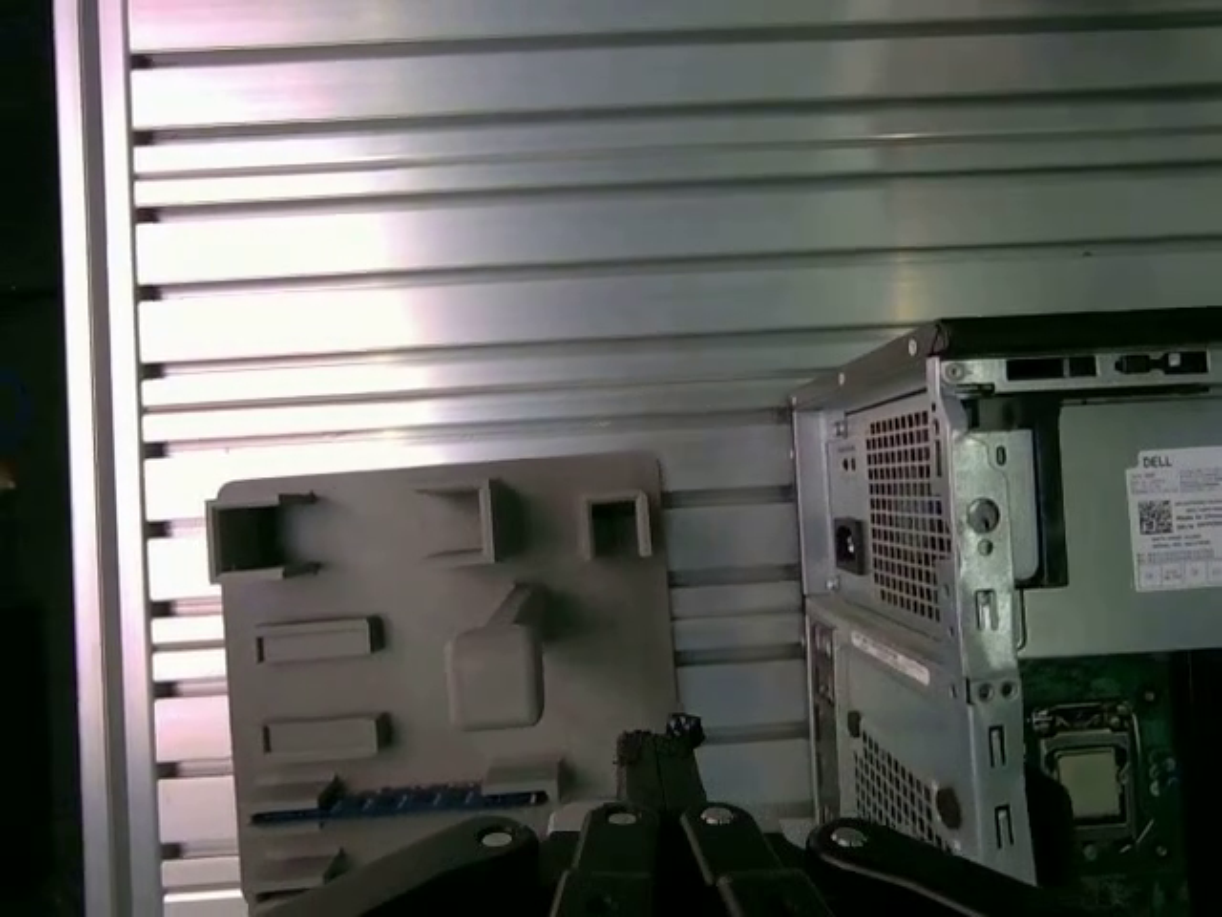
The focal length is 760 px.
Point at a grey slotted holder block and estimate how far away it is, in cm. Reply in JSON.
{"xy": [371, 577], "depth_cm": 37.0}
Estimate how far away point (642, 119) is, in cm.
38.7
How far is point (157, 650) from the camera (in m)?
0.38
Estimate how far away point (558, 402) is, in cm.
38.1
